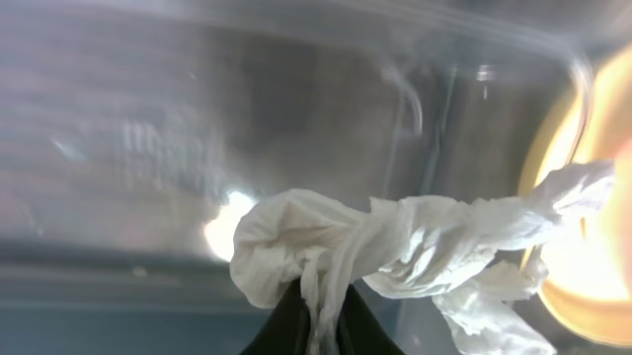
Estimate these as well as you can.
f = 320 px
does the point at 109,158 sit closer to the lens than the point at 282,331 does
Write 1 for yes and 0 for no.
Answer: 0
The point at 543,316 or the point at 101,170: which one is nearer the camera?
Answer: The point at 101,170.
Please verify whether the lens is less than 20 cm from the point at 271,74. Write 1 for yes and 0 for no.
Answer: 1
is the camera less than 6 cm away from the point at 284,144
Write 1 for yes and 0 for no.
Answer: 0
